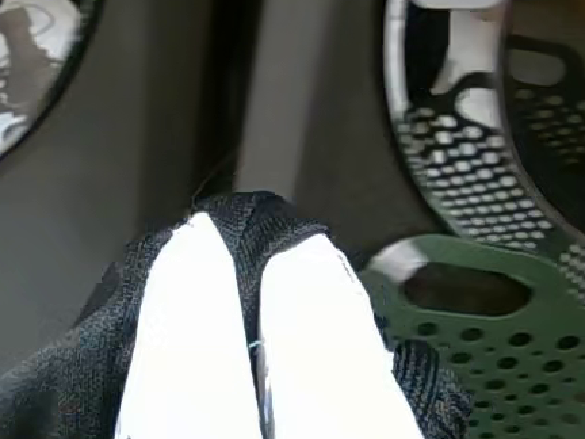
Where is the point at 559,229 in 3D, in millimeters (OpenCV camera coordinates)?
(184, 8, 652)

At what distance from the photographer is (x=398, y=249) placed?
0.666 m

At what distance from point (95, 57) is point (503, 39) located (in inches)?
10.03

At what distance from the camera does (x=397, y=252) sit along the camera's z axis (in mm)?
668

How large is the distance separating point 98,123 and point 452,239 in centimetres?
26.7

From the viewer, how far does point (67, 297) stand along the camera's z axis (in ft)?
2.443

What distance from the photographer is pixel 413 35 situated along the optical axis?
1.821ft

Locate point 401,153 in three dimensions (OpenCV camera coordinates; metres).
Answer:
(0.070, -0.044, 0.616)

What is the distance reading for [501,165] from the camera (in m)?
0.615

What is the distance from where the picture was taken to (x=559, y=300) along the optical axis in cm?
69.7

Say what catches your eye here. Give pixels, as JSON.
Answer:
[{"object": "black garment", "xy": [38, 435]}]

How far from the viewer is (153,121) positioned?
0.631m

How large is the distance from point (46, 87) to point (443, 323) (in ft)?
1.157

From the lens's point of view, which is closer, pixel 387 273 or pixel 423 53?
pixel 423 53

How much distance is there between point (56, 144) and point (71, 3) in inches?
4.57

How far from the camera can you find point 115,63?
586mm
